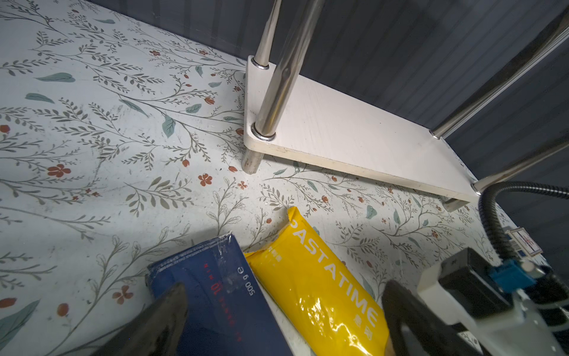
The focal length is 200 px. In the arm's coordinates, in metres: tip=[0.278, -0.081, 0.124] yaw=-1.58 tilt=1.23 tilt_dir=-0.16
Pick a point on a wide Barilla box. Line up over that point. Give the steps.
Wide Barilla box: at (232, 325)
Going straight down, the gripper lands at: (244, 321)
Offset right in the picture ≈ -0.009 m
Offset up in the picture ≈ -0.003 m
Picture right, in the arm's axes = (cos(yaw), sin(yaw)) = (cos(-1.58), sin(-1.58)) = (-0.009, -1.000)
Picture up, in the arm's axes = (-sin(yaw), cos(yaw)) = (1.000, -0.009)
Move = offset right × picture right + offset up × picture up = -0.009 × (-0.009, -1.000) + (-0.003) × (1.000, -0.009) = (-0.003, 0.009) m
Goal = tip + move = (0.278, -0.081) + (-0.003, 0.009) = (0.275, -0.072) m
Distance to move = √((-0.003)² + 0.009²) = 0.009 m
Already lined up (within 0.02 m)? 0.009 < 0.02, so yes
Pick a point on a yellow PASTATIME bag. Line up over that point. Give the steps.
Yellow PASTATIME bag: at (332, 312)
Going straight down, the gripper lands at: (244, 321)
Offset right in the picture ≈ 0.085 m
Offset up in the picture ≈ 0.012 m
Picture right, in the arm's axes = (cos(yaw), sin(yaw)) = (cos(-1.58), sin(-1.58)) = (-0.009, -1.000)
Picture up, in the arm's axes = (-sin(yaw), cos(yaw)) = (1.000, -0.009)
Move = offset right × picture right + offset up × picture up = 0.085 × (-0.009, -1.000) + 0.012 × (1.000, -0.009) = (0.011, -0.085) m
Goal = tip + move = (0.278, -0.081) + (0.011, -0.085) = (0.289, -0.166) m
Distance to move = √(0.011² + (-0.085)²) = 0.086 m
Already lined up (within 0.02 m)? 0.086 ≥ 0.02, so no
